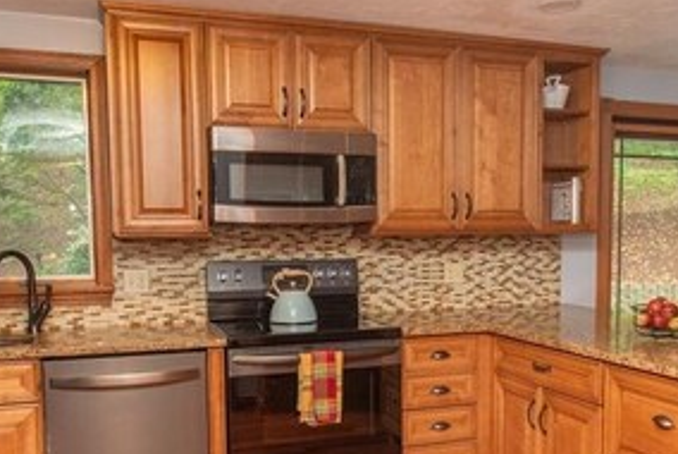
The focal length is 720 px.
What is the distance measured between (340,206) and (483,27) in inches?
41.6

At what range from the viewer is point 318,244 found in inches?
142

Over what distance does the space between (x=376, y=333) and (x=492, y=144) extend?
3.77 ft

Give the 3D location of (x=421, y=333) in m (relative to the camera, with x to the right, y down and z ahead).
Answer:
(0.37, 0.47, 3.14)

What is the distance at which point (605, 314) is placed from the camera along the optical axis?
11.5ft

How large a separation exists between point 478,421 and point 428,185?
1.13m

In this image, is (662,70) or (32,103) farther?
(662,70)

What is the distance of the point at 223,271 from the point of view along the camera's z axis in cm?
343

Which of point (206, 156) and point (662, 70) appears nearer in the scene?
point (206, 156)

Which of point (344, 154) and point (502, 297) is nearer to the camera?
point (344, 154)

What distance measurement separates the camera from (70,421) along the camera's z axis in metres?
2.71

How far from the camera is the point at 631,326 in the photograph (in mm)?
2992

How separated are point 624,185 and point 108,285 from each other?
9.51ft

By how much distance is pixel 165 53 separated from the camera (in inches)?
124

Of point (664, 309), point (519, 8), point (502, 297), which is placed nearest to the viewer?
point (664, 309)

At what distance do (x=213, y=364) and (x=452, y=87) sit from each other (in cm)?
170

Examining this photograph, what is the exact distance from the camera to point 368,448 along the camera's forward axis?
308 cm

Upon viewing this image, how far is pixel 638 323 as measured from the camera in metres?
2.67

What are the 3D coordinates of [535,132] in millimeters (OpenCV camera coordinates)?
(988, -461, 3614)

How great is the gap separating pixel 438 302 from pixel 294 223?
3.23 feet

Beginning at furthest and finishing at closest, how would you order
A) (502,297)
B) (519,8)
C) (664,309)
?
(502,297) → (519,8) → (664,309)

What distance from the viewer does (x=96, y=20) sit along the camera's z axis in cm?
334

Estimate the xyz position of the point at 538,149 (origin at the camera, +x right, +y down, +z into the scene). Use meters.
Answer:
(1.00, -0.38, 3.61)
